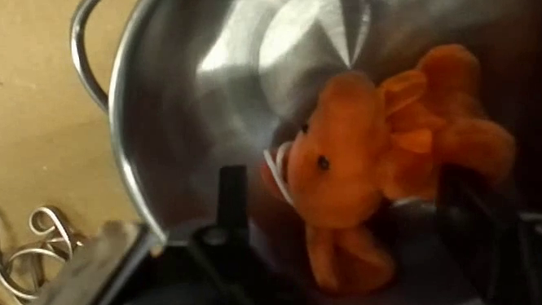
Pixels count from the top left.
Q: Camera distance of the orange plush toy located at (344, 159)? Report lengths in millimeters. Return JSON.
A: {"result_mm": 156}
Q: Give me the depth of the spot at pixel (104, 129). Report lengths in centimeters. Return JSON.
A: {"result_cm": 22.2}
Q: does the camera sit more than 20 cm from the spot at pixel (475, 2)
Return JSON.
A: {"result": false}
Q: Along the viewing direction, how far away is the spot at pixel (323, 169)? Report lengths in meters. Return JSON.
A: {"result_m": 0.161}
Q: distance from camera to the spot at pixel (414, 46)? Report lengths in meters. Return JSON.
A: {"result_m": 0.173}
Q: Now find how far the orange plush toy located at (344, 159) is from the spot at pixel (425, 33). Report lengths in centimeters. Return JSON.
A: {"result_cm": 4.6}
